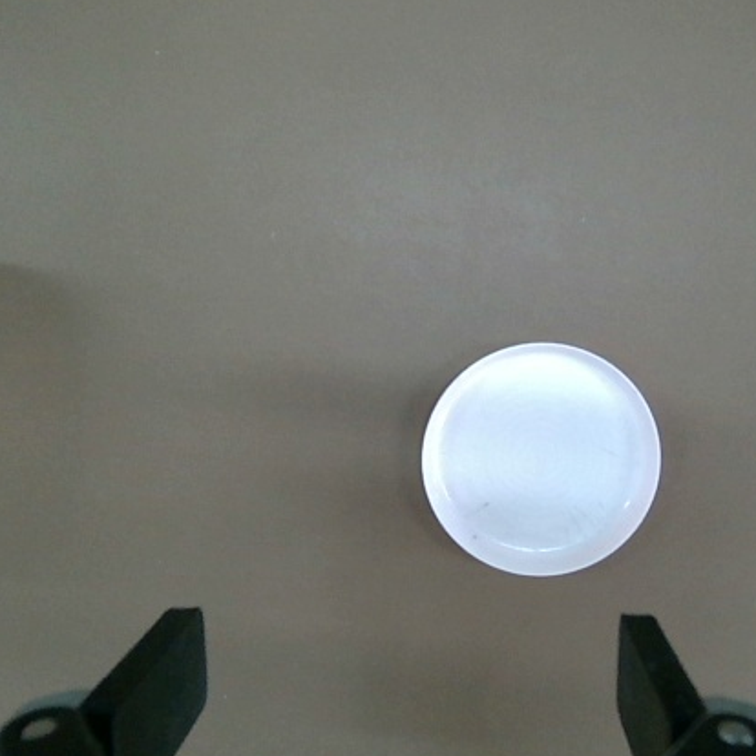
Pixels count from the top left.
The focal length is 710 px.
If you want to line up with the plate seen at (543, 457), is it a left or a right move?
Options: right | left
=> right
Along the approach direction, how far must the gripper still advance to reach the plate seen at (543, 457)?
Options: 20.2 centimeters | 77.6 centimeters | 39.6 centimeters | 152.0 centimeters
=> 39.6 centimeters
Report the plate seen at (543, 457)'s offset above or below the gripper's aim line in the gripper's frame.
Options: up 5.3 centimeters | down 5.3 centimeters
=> down 5.3 centimeters
